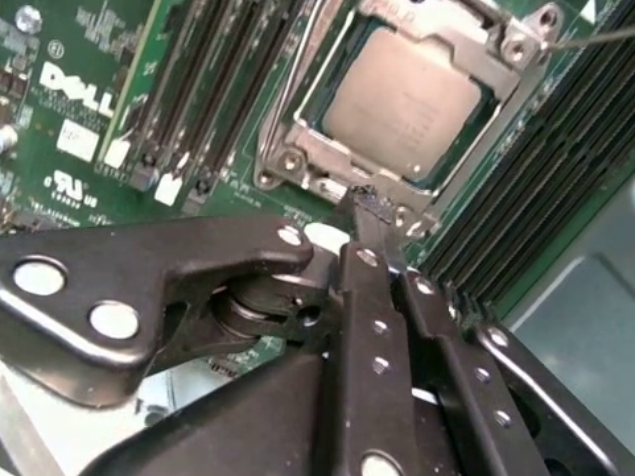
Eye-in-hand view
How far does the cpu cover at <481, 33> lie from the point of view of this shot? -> Roughly 6.5 inches.
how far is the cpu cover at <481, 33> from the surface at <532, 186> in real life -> Roughly 2.4 inches.
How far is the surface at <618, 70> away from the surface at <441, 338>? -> Roughly 5.1 inches.
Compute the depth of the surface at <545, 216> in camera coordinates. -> Roughly 8.0 inches.
